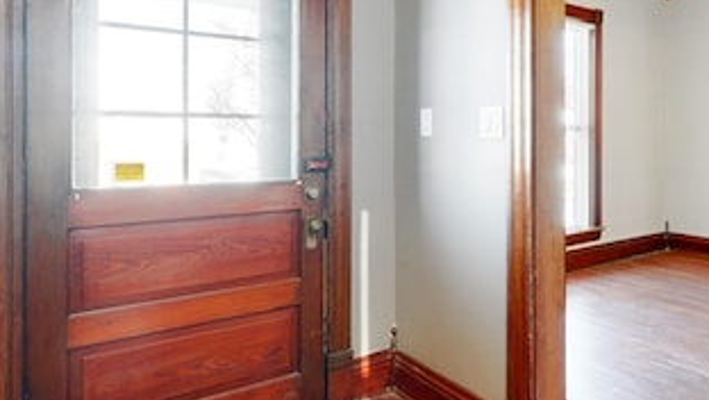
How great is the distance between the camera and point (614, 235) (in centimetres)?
533

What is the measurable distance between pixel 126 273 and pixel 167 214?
9.6 inches

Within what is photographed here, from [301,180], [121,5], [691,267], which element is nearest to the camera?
[121,5]

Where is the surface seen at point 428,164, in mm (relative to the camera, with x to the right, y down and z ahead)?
(352, -168, 2458)

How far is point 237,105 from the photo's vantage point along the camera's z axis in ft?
7.58

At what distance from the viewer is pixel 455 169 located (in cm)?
229

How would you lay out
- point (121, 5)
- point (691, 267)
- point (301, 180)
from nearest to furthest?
point (121, 5) < point (301, 180) < point (691, 267)

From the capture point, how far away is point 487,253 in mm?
2148

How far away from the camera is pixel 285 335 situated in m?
2.49

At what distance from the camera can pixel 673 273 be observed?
187 inches

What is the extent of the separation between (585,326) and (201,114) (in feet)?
9.17

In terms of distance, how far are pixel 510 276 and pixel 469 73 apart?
0.82m

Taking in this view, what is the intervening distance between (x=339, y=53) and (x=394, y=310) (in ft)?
4.11

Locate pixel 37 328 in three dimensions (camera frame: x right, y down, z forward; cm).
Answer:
(-102, 40, 205)

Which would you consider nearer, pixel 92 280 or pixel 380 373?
pixel 92 280

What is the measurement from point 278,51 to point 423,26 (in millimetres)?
653

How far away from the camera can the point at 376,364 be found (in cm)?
272

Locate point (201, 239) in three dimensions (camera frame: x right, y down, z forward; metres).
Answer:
(-0.57, 0.14, 2.27)

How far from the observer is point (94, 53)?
2.04m

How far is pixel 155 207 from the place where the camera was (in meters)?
2.17

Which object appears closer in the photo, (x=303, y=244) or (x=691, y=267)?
(x=303, y=244)

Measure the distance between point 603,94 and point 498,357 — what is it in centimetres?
389

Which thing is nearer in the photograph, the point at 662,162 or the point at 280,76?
the point at 280,76
